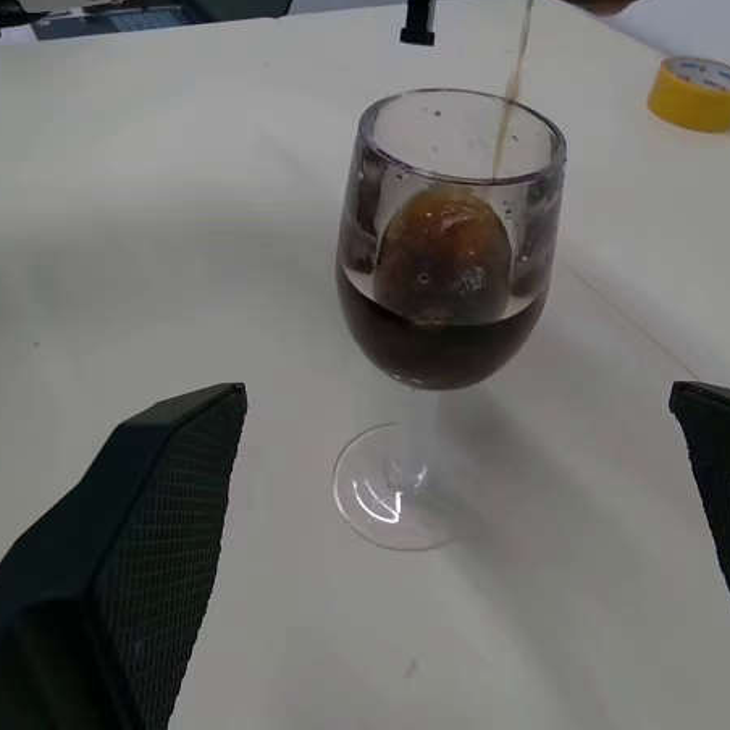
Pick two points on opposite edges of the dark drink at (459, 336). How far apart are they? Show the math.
Physical size ≈ 5.9 cm
Opposite edges: (348, 323), (521, 344)
Size in pixels = √((521 − 348)² + (344 − 323)²) = 174 px
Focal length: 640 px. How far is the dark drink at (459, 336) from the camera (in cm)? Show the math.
Distance = focal length × physical size / size in pixels = 640 × 5.9 / 174 = 21.7 cm
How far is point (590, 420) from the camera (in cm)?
33.0
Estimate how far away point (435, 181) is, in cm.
17.1
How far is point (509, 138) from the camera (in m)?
0.201
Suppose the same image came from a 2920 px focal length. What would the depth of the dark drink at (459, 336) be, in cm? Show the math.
Distance = focal length × physical size / size in pixels = 2920 × 5.9 / 174 = 99.0 cm
